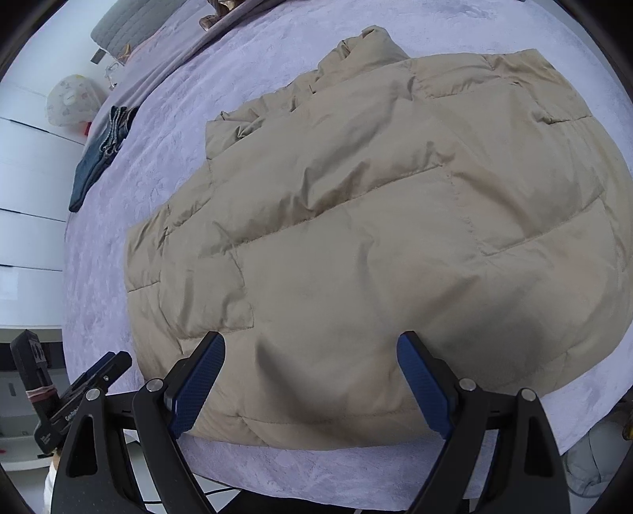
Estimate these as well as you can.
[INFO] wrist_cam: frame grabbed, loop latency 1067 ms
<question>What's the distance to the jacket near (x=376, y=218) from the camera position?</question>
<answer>124mm.</answer>
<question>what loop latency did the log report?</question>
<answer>1067 ms</answer>
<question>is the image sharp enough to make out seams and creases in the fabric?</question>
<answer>Yes, the seams and creases are clear.</answer>
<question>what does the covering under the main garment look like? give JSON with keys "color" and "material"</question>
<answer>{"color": "pale lavender", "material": "fabric"}</answer>
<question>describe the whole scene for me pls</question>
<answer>A beige quilted puffer jacket is spread out on a pale lavender surface, with black gripper fingers with dark blue pads in front of it. Some dark blue denim sits near the left edge, and there are white panels beyond it. A grey cushion-like item is at the top left.</answer>
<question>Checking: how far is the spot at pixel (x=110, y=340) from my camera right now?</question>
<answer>351mm.</answer>
